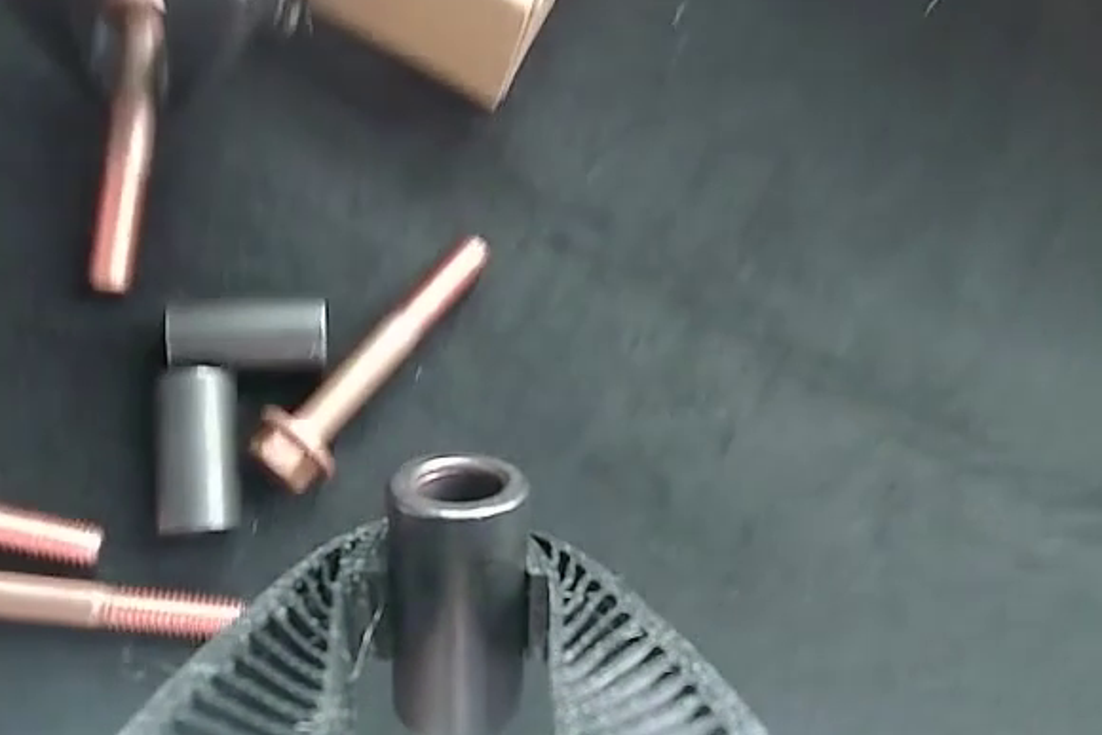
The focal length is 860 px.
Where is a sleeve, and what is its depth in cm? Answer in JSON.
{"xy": [453, 627], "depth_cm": 11.5}
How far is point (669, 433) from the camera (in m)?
0.230
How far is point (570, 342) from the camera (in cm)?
22.9
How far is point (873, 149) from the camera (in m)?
0.263
